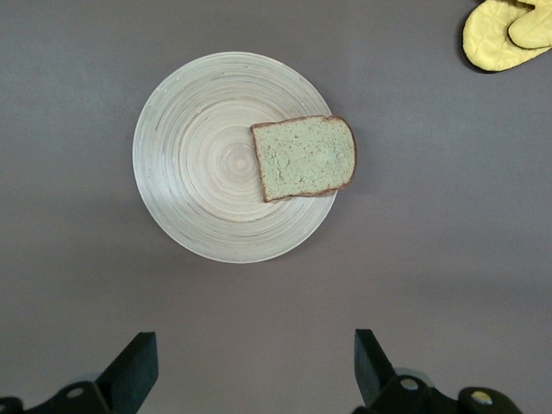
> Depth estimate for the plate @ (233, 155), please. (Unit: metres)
0.512 meters from the camera.
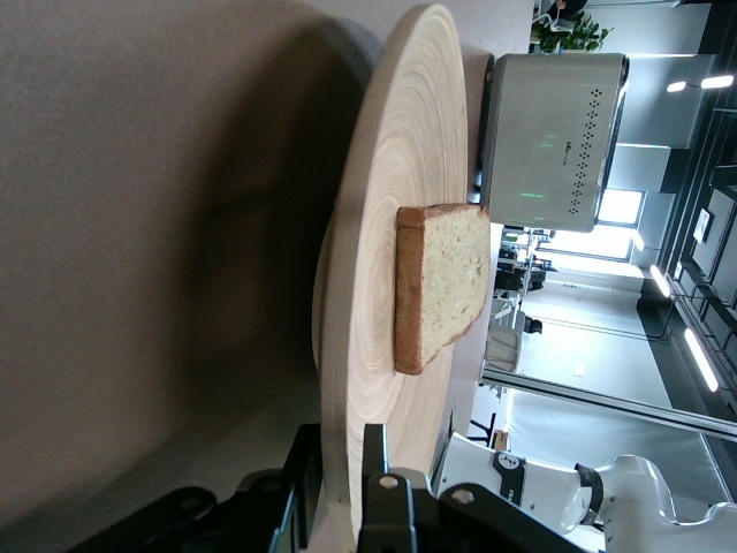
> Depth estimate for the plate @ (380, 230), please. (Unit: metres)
0.233 meters from the camera.
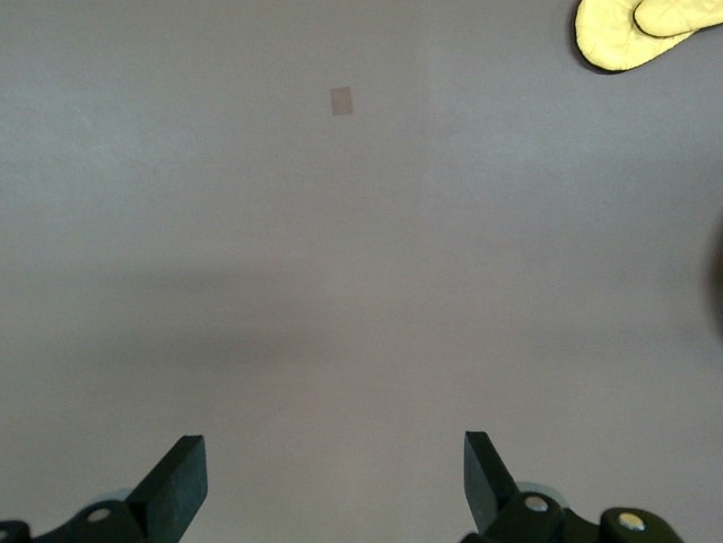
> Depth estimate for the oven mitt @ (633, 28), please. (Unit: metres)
0.466 meters from the camera.
